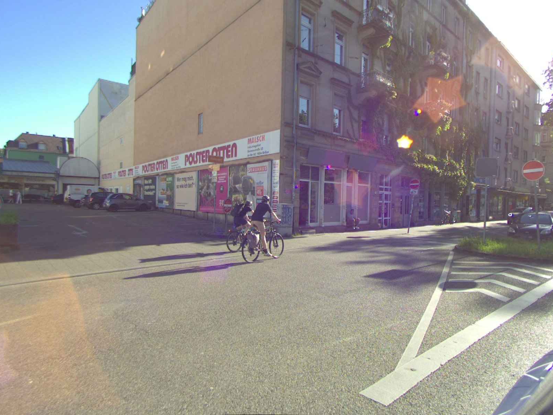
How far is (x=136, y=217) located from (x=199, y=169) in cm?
501

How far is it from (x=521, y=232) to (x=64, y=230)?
19.9 meters

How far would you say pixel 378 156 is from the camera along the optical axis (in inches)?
814

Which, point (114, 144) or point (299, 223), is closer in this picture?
point (299, 223)

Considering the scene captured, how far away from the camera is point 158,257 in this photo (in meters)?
9.40

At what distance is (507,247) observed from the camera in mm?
11219

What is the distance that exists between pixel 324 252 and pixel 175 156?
17549mm

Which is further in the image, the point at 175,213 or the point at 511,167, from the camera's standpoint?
the point at 511,167

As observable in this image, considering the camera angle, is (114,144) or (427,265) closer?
(427,265)

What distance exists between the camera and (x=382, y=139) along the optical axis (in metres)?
21.3

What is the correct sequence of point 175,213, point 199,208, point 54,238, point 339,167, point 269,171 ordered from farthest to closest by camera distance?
point 175,213, point 199,208, point 339,167, point 269,171, point 54,238

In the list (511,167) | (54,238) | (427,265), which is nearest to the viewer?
(427,265)

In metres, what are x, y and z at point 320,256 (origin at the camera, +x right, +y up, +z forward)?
(1.30, -1.40, 10.32)

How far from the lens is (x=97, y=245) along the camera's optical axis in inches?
416

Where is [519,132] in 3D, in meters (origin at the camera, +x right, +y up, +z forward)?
(29.10, 8.61, 42.61)

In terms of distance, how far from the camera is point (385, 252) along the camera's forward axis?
1142 centimetres

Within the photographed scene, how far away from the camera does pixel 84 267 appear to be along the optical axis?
26.0ft

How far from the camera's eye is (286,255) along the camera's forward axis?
10.4 metres

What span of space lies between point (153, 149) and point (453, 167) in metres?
25.2

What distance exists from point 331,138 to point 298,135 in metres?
2.56

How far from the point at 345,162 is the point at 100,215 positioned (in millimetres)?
16205

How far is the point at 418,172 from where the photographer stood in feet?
81.5

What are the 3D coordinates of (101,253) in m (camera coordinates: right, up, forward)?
(-4.91, -1.24, 9.41)
